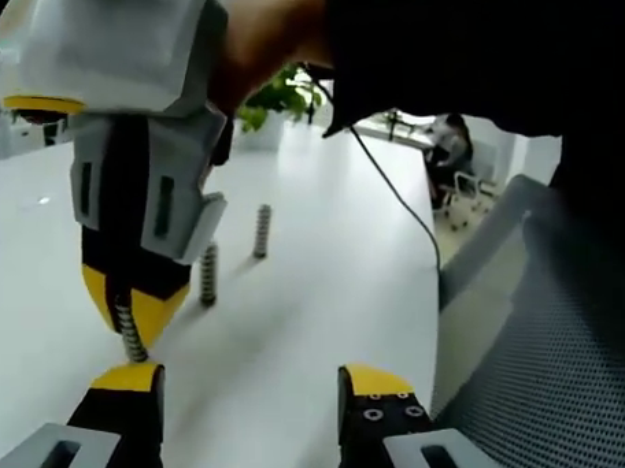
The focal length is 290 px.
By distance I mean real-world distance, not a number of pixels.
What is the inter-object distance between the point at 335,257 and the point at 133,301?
0.820 ft

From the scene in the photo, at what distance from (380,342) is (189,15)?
0.243 metres

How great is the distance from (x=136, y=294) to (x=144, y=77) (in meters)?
0.101

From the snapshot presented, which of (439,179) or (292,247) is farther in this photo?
(439,179)

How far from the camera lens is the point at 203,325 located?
0.673 ft

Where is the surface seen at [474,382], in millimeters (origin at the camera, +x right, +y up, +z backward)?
(150, -128, -203)

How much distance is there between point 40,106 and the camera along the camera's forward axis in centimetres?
4.7

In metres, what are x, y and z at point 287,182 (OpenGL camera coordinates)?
(-0.051, 0.106, -0.591)

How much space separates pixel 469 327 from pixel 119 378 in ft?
1.046

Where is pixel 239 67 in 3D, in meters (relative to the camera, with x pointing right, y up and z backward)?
(-0.027, 0.068, -0.102)

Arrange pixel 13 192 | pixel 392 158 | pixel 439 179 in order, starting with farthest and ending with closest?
pixel 439 179, pixel 392 158, pixel 13 192

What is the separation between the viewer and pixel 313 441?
5.45 inches

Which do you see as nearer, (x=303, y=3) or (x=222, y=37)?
(x=222, y=37)

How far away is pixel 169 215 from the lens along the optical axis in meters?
0.107

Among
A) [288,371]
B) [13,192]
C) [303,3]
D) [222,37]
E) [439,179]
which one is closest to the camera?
[222,37]

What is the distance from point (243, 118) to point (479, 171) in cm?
394.7

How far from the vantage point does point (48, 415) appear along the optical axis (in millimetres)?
91

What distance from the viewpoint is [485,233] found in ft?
1.029

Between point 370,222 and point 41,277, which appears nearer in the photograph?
point 41,277

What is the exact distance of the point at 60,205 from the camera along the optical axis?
0.325 meters

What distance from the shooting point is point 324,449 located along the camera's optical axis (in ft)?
0.440

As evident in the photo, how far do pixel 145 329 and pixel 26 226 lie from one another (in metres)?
0.332

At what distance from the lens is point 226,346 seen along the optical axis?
19.1 centimetres
